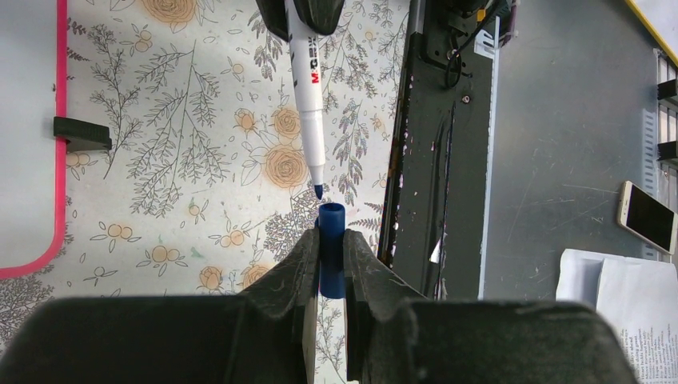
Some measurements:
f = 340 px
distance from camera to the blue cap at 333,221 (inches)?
5.4 in
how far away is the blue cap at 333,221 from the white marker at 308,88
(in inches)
2.0 in
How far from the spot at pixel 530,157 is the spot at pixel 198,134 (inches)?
16.0 in
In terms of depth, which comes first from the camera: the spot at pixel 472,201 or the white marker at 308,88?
the white marker at 308,88
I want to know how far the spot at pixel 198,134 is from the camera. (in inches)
11.5 in
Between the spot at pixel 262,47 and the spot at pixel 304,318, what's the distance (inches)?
12.1 in
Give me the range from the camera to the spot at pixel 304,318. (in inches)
2.8 in
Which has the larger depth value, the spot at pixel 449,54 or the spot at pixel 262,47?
the spot at pixel 449,54
